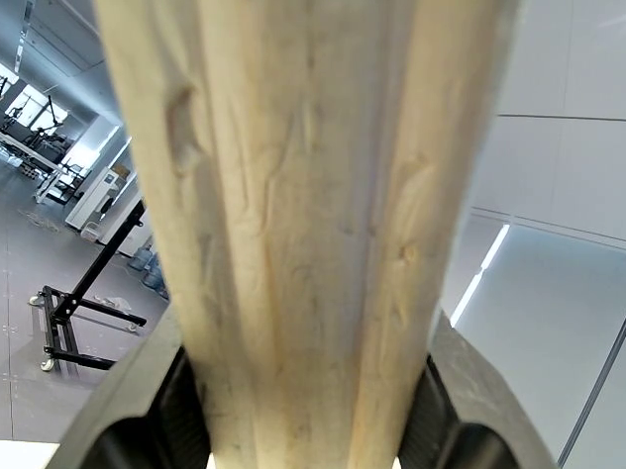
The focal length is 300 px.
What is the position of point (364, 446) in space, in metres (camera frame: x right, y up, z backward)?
(0.011, -0.047, -0.064)

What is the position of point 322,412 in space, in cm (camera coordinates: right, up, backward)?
(0.2, -3.7, -6.0)

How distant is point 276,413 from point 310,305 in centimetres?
2.7

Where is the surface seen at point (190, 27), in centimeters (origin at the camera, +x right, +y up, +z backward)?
(-1.5, 2.5, -3.8)

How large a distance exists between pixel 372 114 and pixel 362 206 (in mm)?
12

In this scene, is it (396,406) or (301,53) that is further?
(396,406)

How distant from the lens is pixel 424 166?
43 mm

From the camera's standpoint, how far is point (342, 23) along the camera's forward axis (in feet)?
0.12

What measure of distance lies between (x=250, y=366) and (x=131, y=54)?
0.172 ft

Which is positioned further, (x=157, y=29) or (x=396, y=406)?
(x=396, y=406)

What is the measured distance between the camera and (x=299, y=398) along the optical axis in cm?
5.9

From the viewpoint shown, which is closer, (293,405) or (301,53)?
(301,53)

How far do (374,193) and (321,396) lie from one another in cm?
4.2

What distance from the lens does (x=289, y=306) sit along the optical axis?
0.172 feet

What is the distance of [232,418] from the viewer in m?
0.06

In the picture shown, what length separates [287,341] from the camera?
55 millimetres

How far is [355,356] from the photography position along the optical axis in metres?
0.06

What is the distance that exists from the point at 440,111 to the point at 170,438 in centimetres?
7.0

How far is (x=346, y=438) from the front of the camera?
0.06 metres

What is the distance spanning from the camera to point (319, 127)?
0.04m

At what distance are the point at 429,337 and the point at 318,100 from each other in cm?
4.5
